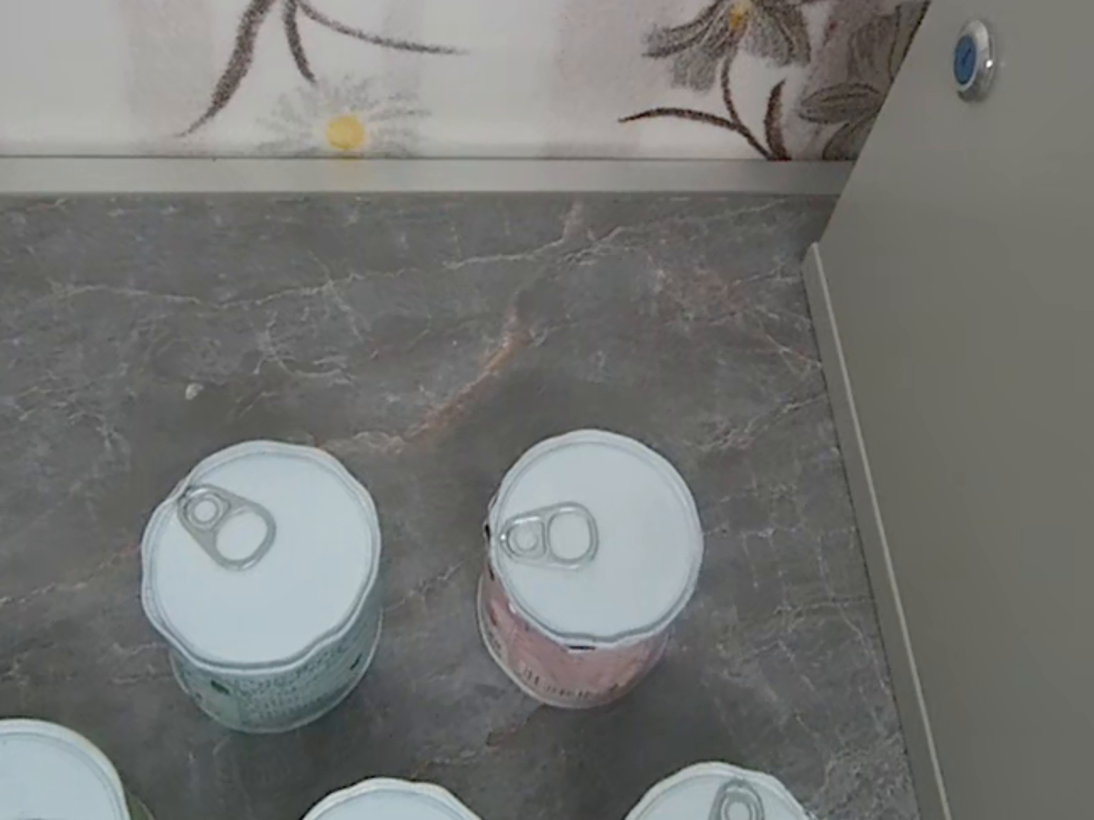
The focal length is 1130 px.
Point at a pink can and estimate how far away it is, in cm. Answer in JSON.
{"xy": [593, 518], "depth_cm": 39.5}
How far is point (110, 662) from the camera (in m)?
0.399
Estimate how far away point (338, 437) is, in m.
0.461
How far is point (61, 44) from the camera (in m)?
0.495
